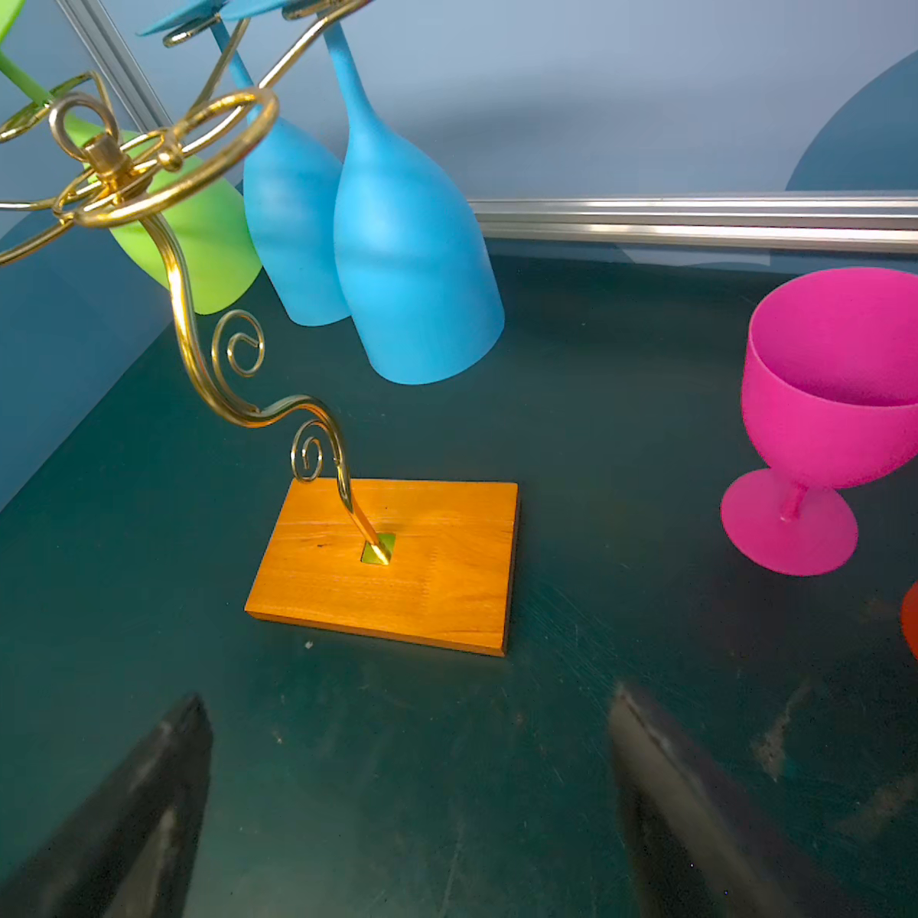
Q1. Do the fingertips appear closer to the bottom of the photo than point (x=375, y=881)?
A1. No.

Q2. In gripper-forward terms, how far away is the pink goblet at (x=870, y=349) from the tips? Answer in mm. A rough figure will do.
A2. The pink goblet: 190 millimeters.

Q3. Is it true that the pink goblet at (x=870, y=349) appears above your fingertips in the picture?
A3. Yes.

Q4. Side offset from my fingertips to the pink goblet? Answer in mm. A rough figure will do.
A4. 248 millimeters right.

